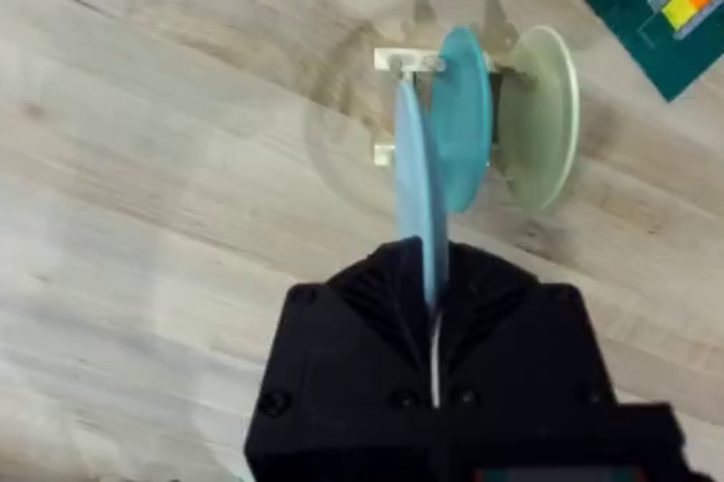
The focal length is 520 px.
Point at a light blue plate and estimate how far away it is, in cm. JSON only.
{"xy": [462, 96], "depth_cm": 31.1}
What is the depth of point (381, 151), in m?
0.379
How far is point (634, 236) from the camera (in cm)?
43.7
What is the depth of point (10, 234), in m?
0.392
